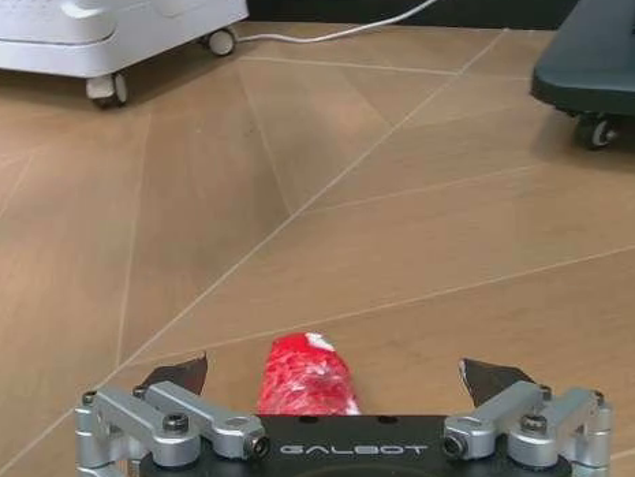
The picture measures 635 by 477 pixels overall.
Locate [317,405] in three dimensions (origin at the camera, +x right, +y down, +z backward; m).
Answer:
(0.000, 0.078, -0.249)

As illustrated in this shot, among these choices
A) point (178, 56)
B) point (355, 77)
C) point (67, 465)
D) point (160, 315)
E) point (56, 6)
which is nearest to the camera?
point (67, 465)

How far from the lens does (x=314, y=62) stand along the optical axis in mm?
845

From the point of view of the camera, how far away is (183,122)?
68.7 cm

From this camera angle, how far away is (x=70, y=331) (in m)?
0.371

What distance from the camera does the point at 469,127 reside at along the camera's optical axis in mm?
581

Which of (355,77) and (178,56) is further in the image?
(178,56)

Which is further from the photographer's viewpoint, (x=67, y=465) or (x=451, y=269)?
(x=451, y=269)

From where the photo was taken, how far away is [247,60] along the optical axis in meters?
0.893

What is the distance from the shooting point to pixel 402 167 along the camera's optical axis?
1.713 ft

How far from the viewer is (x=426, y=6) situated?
3.033 feet

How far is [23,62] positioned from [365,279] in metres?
0.661

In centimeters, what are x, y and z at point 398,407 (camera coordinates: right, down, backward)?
(4.4, 9.2, -29.0)

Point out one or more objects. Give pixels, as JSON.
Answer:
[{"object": "white cable", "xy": [406, 15]}]

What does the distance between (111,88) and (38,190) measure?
9.19 inches

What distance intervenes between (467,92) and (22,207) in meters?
0.528

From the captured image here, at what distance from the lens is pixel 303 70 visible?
817mm

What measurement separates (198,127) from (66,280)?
30.4cm
